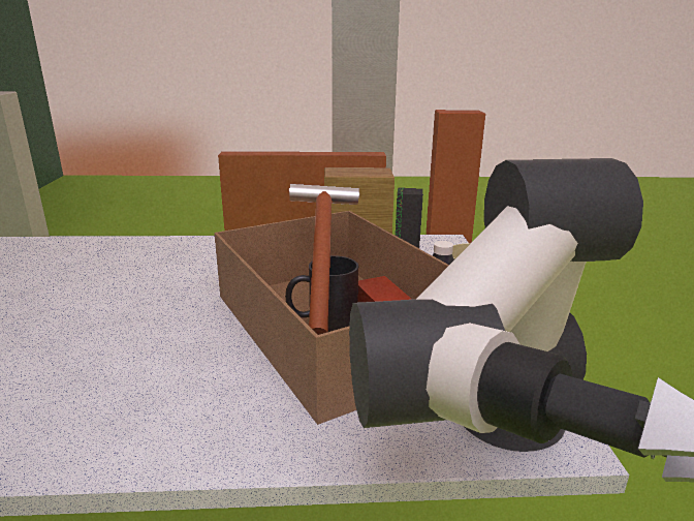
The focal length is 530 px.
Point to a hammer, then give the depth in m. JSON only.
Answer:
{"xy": [321, 244], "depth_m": 0.769}

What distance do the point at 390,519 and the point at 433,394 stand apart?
131.8cm

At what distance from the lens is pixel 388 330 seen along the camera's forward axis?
398 millimetres

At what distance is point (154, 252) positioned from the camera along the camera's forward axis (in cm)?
111.5

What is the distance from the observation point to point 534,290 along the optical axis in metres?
0.45

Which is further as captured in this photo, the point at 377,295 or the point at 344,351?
the point at 377,295

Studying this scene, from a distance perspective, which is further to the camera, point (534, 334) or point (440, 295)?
point (534, 334)

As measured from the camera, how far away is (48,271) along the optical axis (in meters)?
1.02

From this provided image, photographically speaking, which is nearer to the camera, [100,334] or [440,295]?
[440,295]

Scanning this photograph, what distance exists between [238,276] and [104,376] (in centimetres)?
22.6

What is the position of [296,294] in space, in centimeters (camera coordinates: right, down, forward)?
(-8.8, 6.0, 93.7)

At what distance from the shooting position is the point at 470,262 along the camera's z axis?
1.474 feet

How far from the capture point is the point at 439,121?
7.466 ft

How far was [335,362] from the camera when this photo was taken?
607 millimetres

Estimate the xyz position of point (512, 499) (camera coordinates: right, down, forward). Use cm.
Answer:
(50.6, 72.9, 159.6)

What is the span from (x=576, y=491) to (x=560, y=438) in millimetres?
57

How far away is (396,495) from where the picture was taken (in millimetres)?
556

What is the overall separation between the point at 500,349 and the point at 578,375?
0.822ft
